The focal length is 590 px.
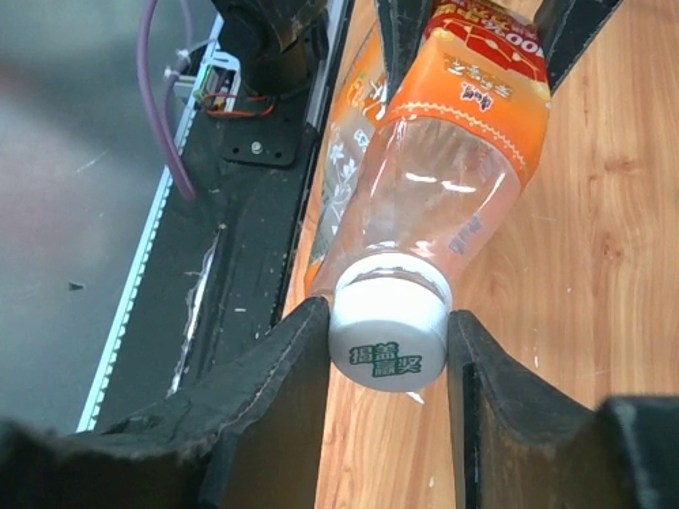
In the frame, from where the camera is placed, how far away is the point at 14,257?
0.535 meters

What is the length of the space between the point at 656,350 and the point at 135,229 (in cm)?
45.5

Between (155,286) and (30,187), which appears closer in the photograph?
(155,286)

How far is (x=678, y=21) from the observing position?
58.4 cm

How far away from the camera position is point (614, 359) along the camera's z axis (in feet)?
1.476

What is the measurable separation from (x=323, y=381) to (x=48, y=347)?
1.418 ft

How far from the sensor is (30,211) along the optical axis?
1.817ft

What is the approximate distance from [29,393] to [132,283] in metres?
0.112

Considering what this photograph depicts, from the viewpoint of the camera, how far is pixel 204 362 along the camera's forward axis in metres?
0.485

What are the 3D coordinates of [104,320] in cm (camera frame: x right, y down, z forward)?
(-19.0, 5.4, 50.4)

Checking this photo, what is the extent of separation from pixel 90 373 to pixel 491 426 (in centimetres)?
47.1

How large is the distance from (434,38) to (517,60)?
28mm

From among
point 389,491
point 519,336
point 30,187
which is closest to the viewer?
point 389,491

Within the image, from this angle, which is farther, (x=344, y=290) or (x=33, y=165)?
(x=33, y=165)

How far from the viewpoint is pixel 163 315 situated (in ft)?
1.641

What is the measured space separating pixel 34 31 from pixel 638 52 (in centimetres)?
63.0

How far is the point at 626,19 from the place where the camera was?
1.933ft

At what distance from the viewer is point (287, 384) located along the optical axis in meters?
0.098

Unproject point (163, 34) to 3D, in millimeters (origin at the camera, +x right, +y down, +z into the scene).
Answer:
(-180, -229, 628)

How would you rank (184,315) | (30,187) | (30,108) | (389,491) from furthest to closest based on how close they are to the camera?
(30,108) → (30,187) → (184,315) → (389,491)

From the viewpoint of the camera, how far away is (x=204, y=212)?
1.757 feet

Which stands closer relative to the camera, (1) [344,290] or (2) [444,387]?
(1) [344,290]

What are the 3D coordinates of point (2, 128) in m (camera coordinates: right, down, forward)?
(-0.318, -0.120, 0.594)
